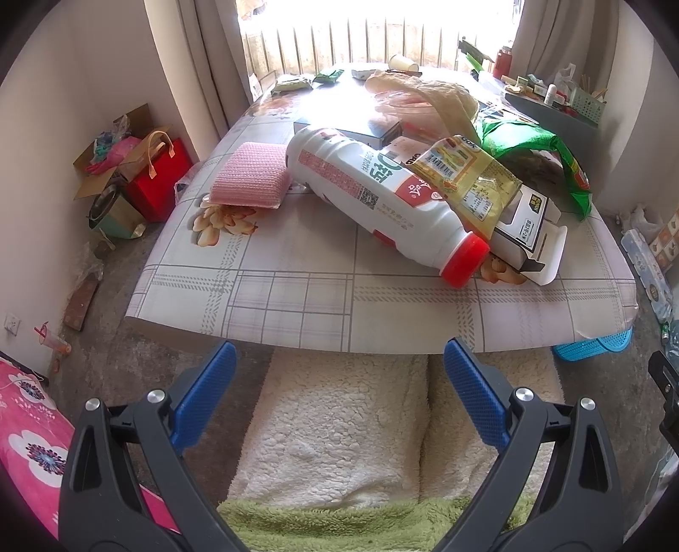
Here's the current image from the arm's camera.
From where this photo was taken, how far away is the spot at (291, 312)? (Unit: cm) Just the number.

19.3

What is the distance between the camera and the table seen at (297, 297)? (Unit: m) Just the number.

0.199

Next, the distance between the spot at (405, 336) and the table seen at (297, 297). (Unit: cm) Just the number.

8.6

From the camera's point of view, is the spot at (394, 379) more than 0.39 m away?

No.

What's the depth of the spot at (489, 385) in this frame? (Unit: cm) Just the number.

7.2

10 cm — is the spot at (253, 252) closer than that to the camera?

No.

